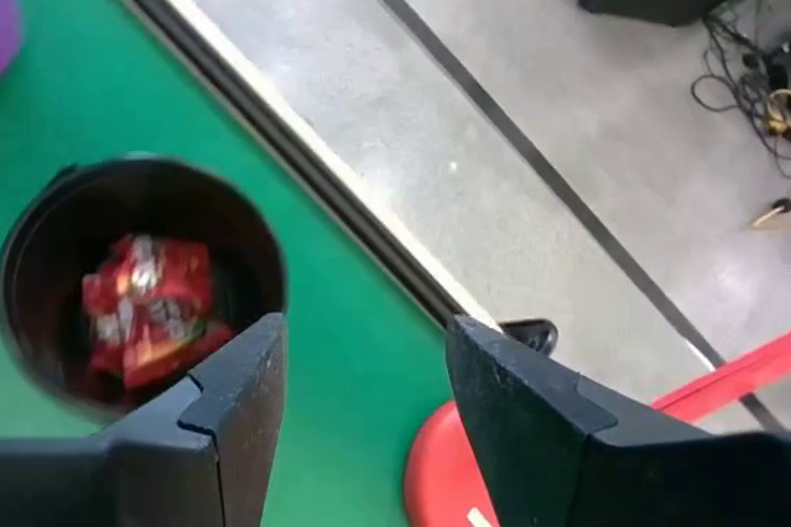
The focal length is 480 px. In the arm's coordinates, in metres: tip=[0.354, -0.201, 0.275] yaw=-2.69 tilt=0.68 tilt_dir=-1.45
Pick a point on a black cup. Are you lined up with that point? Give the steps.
Black cup: pixel (117, 198)
Spot straight below the gripper: (257, 380)
Gap right in the picture ≈ -0.099 m
Gap up in the picture ≈ 0.103 m
Picture right, in the arm's axes = (cos(yaw), sin(yaw)) = (cos(-2.69), sin(-2.69)) = (-0.900, -0.436)
Picture up, in the arm's axes = (-sin(yaw), cos(yaw)) = (0.436, -0.900)
Move = gap right · picture right + gap up · picture up = -0.099 · (-0.900, -0.436) + 0.103 · (0.436, -0.900) = (0.134, -0.050) m
New position = tip + move = (0.354, -0.201) + (0.134, -0.050) = (0.488, -0.251) m
Length of the move = √(0.134² + (-0.050)²) = 0.143 m
Lined up (within 0.02 m)? 0.143 ≥ 0.02, so no
